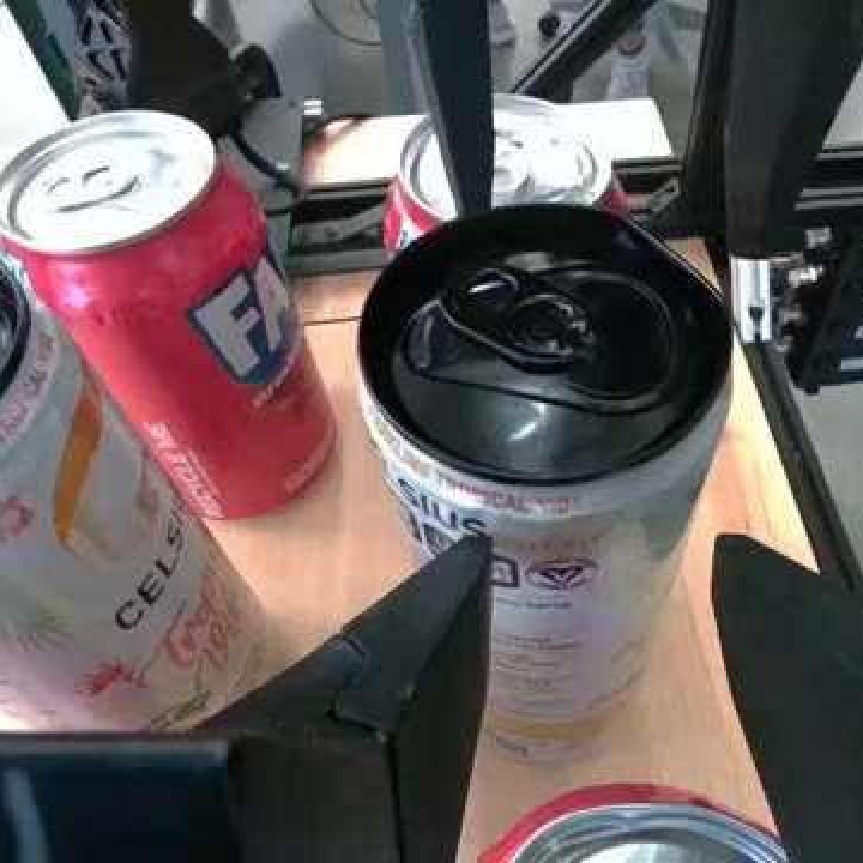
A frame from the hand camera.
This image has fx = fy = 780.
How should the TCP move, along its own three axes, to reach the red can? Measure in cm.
left 10 cm, up 2 cm, forward 10 cm
